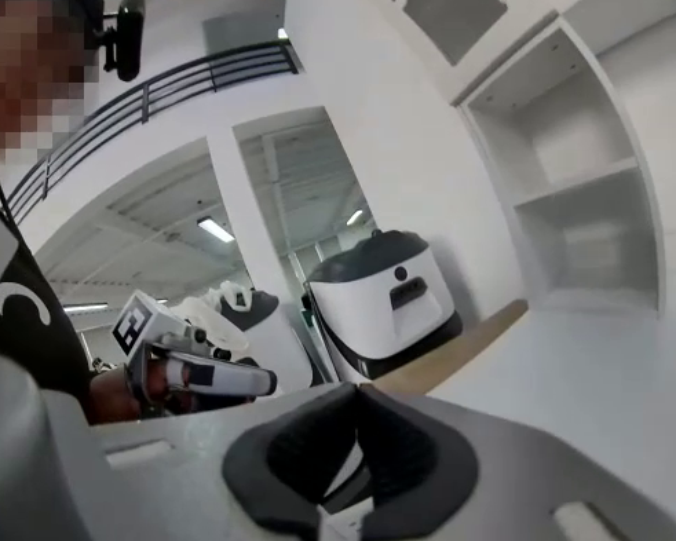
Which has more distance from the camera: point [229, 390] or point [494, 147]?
Point [494, 147]
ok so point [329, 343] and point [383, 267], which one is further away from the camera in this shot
Point [329, 343]
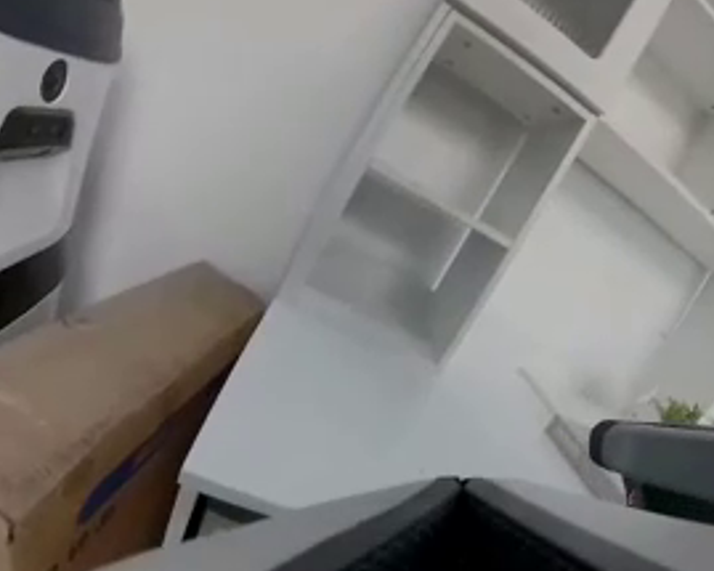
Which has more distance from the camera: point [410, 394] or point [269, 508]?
Point [410, 394]
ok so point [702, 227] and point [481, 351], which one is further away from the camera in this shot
Point [481, 351]
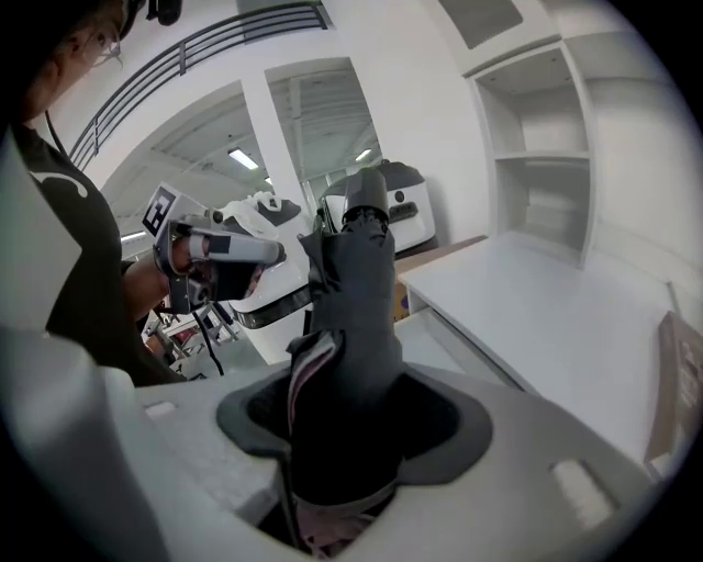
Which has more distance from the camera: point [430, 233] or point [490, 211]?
Point [430, 233]
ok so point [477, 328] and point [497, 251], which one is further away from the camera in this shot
Point [497, 251]
